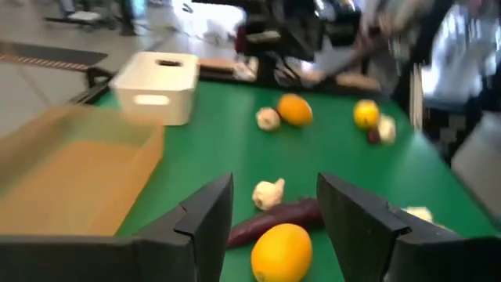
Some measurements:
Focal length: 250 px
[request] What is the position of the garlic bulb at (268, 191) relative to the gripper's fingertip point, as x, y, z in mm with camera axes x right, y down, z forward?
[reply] (12, 45, 233)
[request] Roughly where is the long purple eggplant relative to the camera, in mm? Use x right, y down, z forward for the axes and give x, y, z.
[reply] (57, 85, 315)
